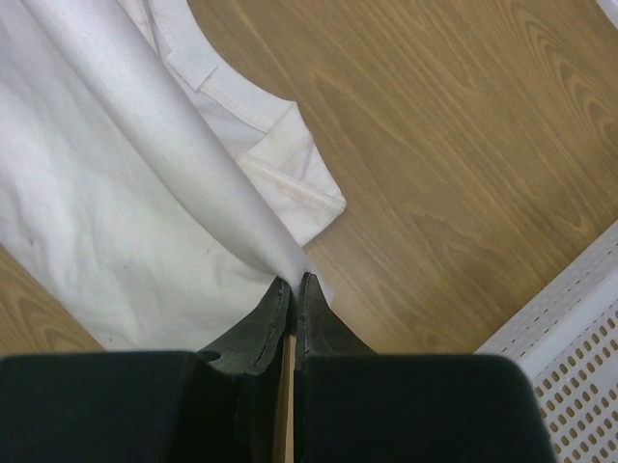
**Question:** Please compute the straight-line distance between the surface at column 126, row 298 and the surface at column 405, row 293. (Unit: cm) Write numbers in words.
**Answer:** twenty-one centimetres

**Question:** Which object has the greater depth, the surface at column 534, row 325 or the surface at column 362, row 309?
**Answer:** the surface at column 362, row 309

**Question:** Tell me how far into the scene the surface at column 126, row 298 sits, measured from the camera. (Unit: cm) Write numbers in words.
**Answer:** twenty-six centimetres

